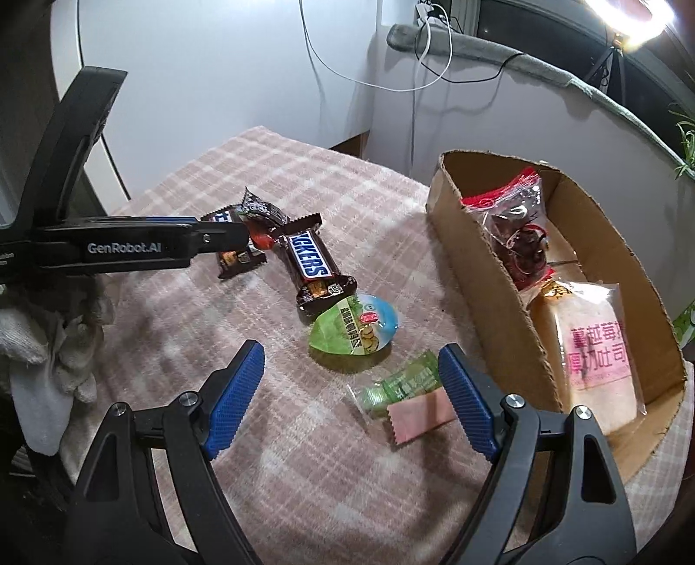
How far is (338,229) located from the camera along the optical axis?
8.72 inches

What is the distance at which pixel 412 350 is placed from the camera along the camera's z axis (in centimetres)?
15.7

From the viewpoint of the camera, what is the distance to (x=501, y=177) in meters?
0.216

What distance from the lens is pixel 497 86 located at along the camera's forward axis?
400 mm

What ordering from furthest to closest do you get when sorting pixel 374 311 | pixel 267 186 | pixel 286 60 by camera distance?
1. pixel 286 60
2. pixel 267 186
3. pixel 374 311

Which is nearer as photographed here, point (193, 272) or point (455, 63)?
point (193, 272)

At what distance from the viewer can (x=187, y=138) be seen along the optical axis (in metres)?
0.307

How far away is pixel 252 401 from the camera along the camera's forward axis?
132 mm

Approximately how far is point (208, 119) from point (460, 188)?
0.367 meters

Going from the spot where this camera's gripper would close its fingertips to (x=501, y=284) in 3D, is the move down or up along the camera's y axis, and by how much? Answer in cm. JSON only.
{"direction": "up", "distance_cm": 3.2}

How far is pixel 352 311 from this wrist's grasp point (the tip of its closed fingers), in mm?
29

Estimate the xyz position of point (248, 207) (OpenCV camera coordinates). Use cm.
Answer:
(-7.8, -5.3, 19.4)

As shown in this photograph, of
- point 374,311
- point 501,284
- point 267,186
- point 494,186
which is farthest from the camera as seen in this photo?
point 267,186

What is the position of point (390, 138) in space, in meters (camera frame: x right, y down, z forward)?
(0.112, -0.375, 0.664)

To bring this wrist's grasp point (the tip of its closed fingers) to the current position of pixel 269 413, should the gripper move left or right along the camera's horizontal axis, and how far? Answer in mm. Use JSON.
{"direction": "left", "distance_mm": 45}

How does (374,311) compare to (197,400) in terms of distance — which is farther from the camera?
(374,311)

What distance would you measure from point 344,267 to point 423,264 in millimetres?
60

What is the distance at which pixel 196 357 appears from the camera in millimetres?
145

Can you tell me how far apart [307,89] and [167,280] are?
0.452 m

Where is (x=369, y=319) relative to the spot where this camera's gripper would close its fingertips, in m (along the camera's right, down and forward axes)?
(0.010, -0.012, 0.018)

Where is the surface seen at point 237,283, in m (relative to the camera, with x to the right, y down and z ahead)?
(-0.083, 0.006, 0.186)

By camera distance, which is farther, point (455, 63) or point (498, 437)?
point (455, 63)

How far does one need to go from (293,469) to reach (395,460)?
5.3 cm

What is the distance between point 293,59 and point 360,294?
45.5 cm

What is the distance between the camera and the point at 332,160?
0.962ft

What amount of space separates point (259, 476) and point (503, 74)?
69.3 cm

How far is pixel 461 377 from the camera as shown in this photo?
3.49 inches
